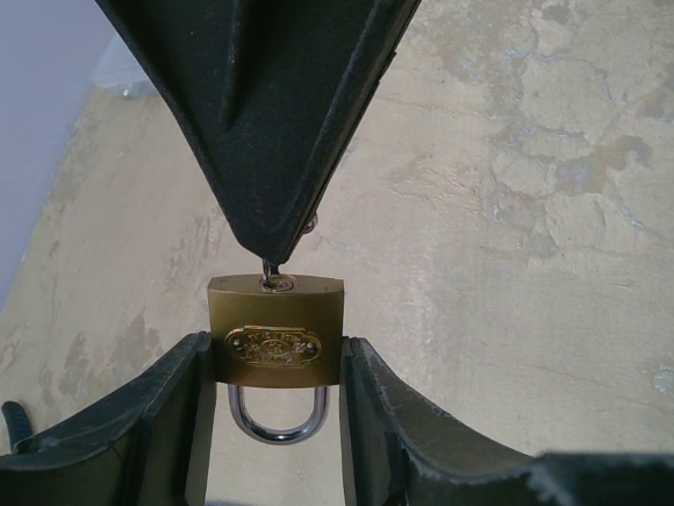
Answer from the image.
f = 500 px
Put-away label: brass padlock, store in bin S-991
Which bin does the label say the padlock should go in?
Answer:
Bin S-991
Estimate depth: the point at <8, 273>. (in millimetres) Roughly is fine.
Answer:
589 mm
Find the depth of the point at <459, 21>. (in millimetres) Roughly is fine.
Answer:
385 mm
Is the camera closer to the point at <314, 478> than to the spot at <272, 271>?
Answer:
No
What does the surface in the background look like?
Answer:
A worn, stained beige surface
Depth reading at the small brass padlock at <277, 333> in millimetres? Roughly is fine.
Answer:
133 mm
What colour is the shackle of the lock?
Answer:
The shackle is silver.
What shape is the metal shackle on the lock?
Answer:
A U shape
